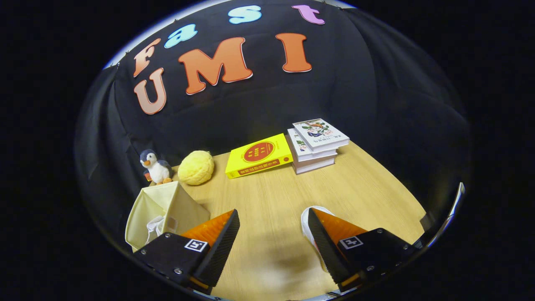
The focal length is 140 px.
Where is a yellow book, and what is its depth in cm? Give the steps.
Position in the image: (266, 154)
Opposite edges: (226, 166), (289, 147)
Span in pixels = sqrt((289 - 226)^2 + (166 - 147)^2) = 66 px
Real span ≈ 25.2 cm
Distance from the camera = focal length * real span / span in pixels = 140 * 25.2 / 66 = 53.5 cm
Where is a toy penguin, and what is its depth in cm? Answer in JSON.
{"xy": [159, 167], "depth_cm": 51.2}
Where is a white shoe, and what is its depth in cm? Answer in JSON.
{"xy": [305, 229], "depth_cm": 25.1}
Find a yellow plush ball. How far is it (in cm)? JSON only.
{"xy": [195, 169], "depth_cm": 45.6}
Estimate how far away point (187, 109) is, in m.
0.606
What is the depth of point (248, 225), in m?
0.317
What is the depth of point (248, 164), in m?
0.479
